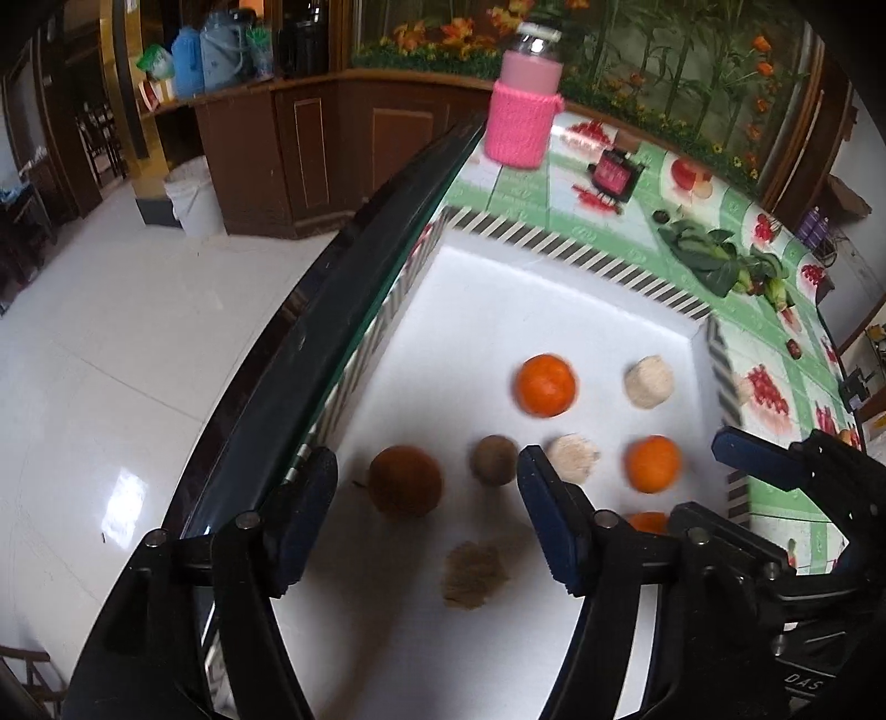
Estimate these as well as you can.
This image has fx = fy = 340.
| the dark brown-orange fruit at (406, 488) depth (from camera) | 129 mm. |
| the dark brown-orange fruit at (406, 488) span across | 32 mm. |
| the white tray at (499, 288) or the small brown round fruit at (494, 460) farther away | The white tray. |
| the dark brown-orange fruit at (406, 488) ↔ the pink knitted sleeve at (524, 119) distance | 377 mm. |
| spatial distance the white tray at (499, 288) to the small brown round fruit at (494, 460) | 125 mm. |
